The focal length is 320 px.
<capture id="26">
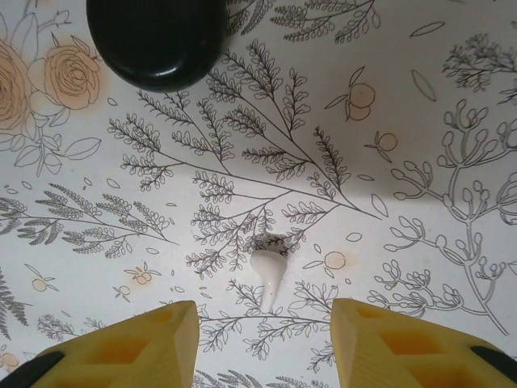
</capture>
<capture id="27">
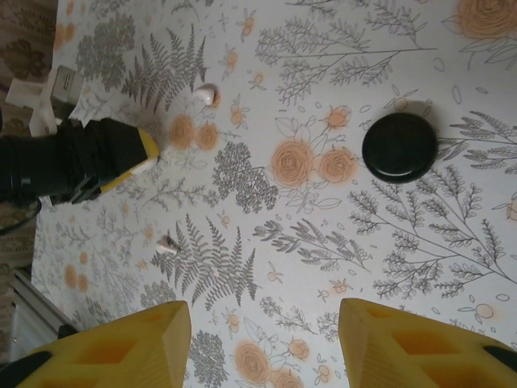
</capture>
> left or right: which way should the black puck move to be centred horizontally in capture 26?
right
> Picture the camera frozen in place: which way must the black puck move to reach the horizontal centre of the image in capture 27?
left
